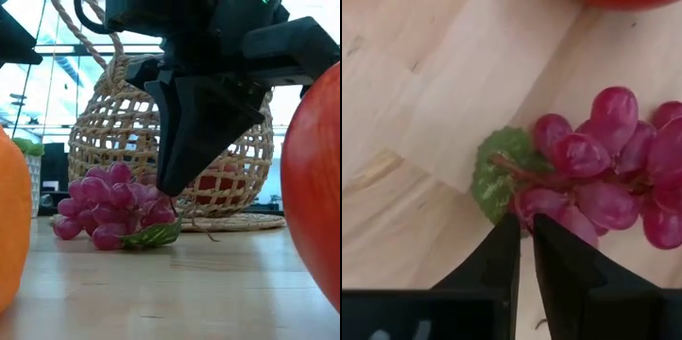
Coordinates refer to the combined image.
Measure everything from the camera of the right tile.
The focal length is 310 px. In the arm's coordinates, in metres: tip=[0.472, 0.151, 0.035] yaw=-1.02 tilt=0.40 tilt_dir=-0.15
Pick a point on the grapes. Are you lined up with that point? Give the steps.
Grapes: at (654, 170)
Where the gripper would land: (501, 205)
Offset right in the image ≈ 0.044 m
Offset up in the image ≈ 0.019 m
Image right, in the arm's axes = (cos(yaw), sin(yaw)) = (cos(-1.02), sin(-1.02)) = (0.523, -0.852)
Image up, in the arm's axes = (-sin(yaw), cos(yaw)) = (0.852, 0.523)
Move = offset right × image right + offset up × image up = 0.044 × (0.523, -0.852) + 0.019 × (0.852, 0.523) = (0.039, -0.028) m
New position = tip + move = (0.472, 0.151) + (0.039, -0.028) = (0.511, 0.123) m
Distance to move = √(0.039² + (-0.028)²) = 0.048 m
Lined up (within 0.02 m)? 0.048 ≥ 0.02, so no
